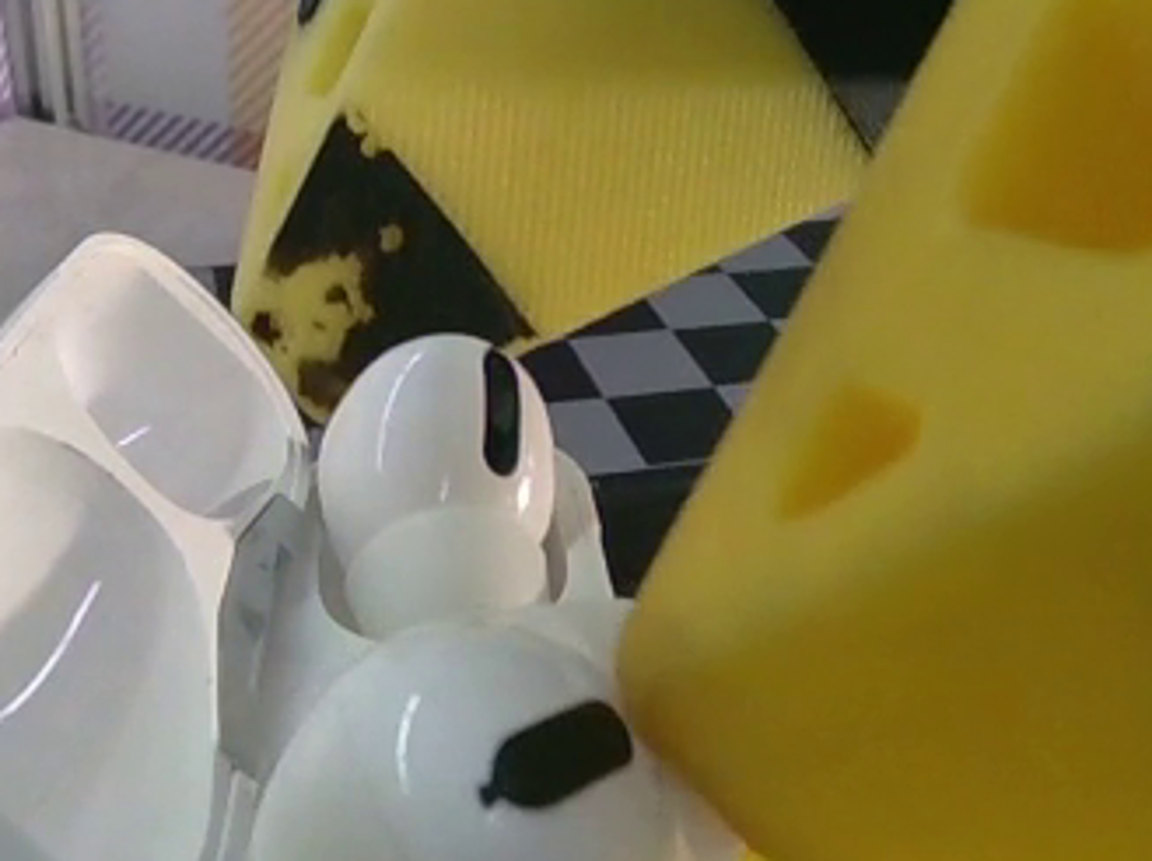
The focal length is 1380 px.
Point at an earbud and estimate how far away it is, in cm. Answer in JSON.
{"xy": [439, 463], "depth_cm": 8.0}
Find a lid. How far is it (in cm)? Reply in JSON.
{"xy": [1, 796], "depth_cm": 4.9}
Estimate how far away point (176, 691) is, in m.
0.061
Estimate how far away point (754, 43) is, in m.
0.123
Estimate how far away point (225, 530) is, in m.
0.076
